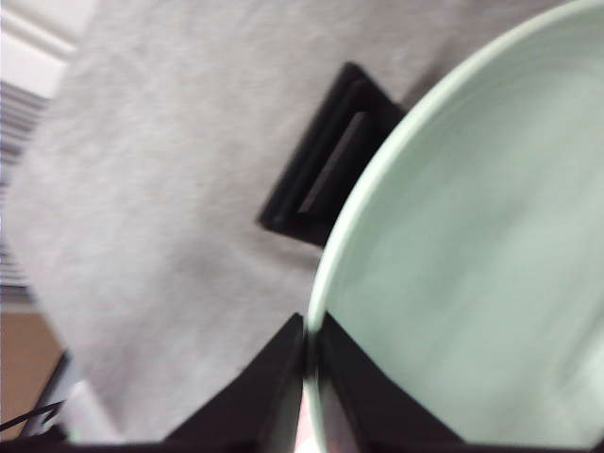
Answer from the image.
Which is nearer in depth, point column 577, row 275 or the plate at column 472, row 237?
=> The plate at column 472, row 237.
Range to point column 372, row 232?
=> Approx. 13.0 cm.
How much distance lies between the plate at column 472, row 237 and point column 334, row 346, point to point?
=> Approx. 7.7 cm.
